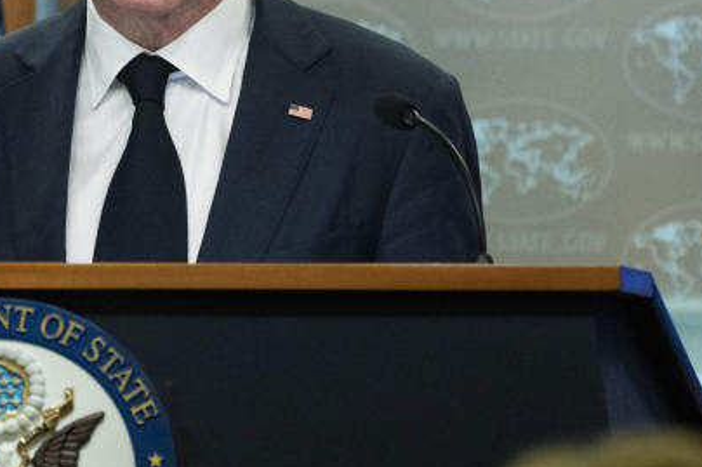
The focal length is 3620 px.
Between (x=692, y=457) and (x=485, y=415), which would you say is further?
(x=485, y=415)

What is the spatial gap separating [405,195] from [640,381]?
107 centimetres

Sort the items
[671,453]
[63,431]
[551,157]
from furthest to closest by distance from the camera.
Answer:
[551,157], [63,431], [671,453]

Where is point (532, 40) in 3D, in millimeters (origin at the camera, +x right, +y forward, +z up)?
(518, 10358, 551)

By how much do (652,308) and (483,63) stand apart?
637cm

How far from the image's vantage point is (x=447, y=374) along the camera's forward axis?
384 centimetres

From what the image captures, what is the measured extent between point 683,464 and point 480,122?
29.6ft

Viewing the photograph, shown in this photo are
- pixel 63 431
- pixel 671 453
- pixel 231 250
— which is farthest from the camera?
pixel 231 250

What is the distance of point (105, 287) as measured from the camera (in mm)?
3810

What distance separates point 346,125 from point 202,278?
54.7 inches

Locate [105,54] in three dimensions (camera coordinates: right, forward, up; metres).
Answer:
(-0.38, 5.52, 0.27)

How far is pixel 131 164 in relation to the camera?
5.05 meters

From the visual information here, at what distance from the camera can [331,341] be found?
385 centimetres

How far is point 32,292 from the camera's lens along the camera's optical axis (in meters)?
3.79

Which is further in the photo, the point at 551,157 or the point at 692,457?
the point at 551,157

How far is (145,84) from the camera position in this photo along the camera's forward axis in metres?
5.21

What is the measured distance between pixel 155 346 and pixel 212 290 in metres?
0.09

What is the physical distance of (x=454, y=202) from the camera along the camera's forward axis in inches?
203

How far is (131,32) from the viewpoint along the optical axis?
18.4 feet

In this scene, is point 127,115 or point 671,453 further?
point 127,115

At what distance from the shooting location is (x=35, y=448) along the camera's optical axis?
3.64 metres

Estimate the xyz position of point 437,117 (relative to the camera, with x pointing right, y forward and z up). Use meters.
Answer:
(0.13, 5.55, 0.18)

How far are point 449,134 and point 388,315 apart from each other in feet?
5.62
